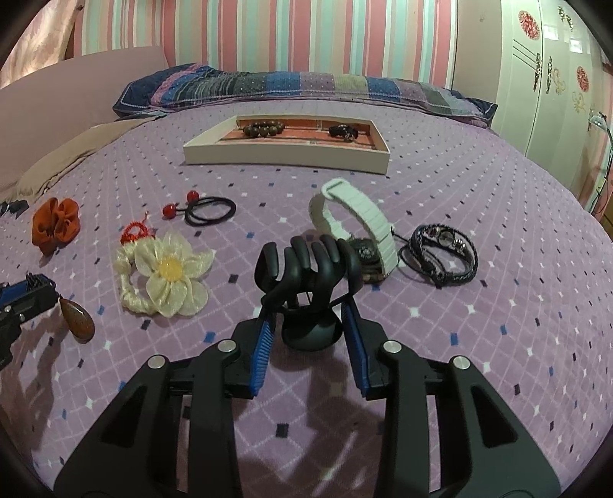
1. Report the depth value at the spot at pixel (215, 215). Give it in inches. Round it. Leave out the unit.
9
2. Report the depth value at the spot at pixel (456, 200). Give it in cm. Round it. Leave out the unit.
29
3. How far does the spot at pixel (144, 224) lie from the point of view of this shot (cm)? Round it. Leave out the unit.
22
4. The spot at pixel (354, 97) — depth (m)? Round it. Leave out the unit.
0.96
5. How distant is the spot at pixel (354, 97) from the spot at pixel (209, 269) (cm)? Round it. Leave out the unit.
110
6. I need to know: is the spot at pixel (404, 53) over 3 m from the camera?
no
